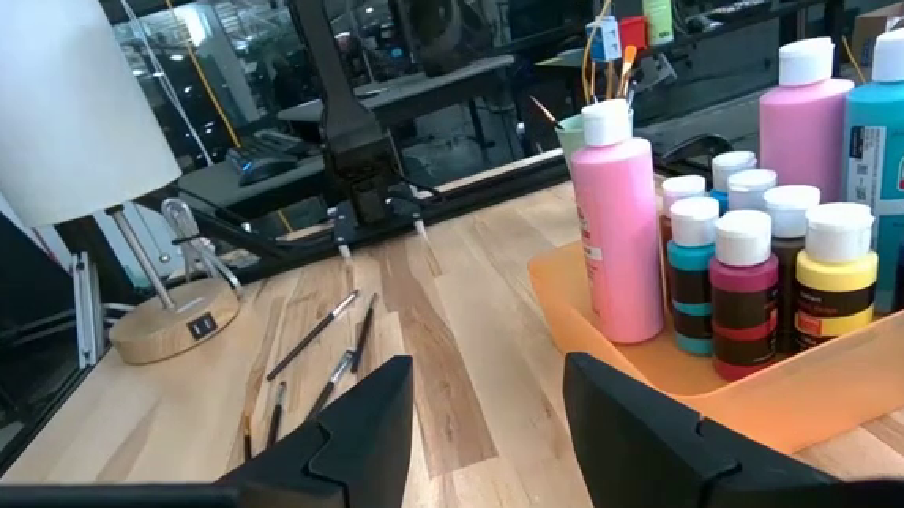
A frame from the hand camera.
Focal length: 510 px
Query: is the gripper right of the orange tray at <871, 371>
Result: No.
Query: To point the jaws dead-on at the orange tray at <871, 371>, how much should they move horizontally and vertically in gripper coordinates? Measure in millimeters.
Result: Right 188 millimeters, then down 66 millimeters.
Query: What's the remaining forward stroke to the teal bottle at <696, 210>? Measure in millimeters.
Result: Approx. 199 millimeters.
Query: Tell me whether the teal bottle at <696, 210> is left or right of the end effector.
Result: Right.
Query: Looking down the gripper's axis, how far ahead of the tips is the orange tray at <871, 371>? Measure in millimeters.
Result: Approx. 112 millimeters.
